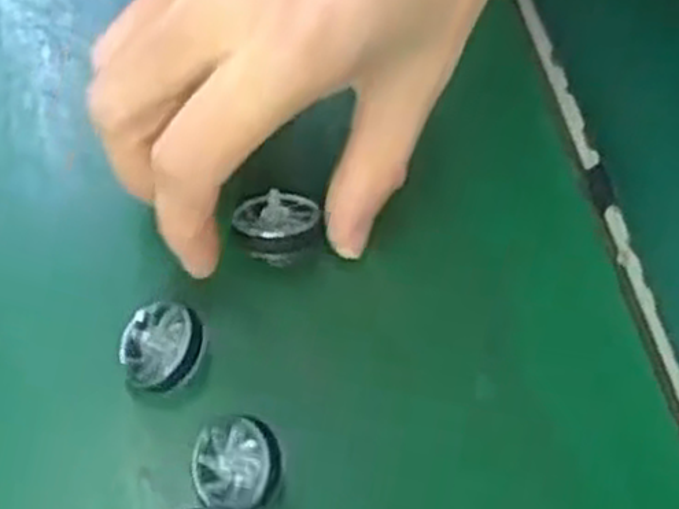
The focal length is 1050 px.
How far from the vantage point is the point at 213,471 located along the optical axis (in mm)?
274

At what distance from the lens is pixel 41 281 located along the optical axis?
0.305 m

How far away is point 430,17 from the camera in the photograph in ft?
0.856

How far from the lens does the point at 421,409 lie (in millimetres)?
320

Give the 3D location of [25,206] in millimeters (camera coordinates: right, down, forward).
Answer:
(-95, -14, 310)

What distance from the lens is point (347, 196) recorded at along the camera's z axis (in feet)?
0.954

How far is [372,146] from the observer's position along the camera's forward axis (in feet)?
0.925

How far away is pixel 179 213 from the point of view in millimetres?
262

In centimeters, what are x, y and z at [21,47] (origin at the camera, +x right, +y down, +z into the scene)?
(-10.1, -6.4, 33.0)

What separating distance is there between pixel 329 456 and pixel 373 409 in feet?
0.066

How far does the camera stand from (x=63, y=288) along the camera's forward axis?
0.305 m

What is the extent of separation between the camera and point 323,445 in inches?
12.23

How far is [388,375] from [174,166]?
0.105 meters

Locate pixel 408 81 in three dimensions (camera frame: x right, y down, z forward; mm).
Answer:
(16, -42, 273)
